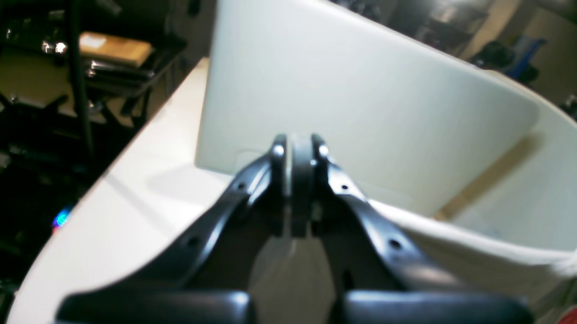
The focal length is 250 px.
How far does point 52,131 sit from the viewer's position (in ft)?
3.397

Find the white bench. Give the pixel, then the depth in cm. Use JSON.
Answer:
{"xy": [135, 198], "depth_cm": 52.6}

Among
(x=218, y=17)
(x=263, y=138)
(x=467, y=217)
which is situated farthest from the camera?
(x=467, y=217)

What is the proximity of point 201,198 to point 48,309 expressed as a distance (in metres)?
0.303

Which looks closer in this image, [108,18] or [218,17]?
[218,17]

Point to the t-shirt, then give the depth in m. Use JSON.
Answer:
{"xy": [360, 99], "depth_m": 0.518}

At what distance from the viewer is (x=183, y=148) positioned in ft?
2.284

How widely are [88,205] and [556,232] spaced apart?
42.18 inches

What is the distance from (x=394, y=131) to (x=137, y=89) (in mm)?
678

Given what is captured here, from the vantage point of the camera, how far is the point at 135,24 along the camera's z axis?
0.778 metres

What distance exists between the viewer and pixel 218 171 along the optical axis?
0.649 m

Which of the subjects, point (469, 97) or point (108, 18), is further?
point (108, 18)

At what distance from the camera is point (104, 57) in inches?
24.01

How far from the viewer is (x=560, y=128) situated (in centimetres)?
64.2

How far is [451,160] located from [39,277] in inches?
34.08

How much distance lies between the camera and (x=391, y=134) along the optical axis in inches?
22.66

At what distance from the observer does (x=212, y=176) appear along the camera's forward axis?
646 mm

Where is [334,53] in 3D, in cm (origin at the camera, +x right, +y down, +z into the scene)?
(7.6, -20.8, 45.7)

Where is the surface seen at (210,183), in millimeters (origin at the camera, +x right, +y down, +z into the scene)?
(-211, 49, 625)
